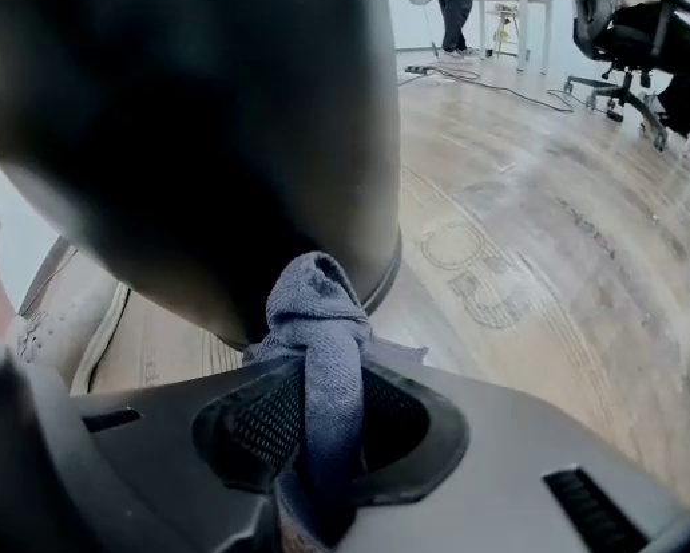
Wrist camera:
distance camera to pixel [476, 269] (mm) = 157
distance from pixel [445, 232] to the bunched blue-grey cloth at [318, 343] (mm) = 160
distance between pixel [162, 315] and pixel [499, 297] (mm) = 345
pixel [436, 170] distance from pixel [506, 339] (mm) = 214
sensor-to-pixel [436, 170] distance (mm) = 234
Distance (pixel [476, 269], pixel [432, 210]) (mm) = 79
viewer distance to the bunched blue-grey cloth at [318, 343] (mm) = 87
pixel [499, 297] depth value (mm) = 141
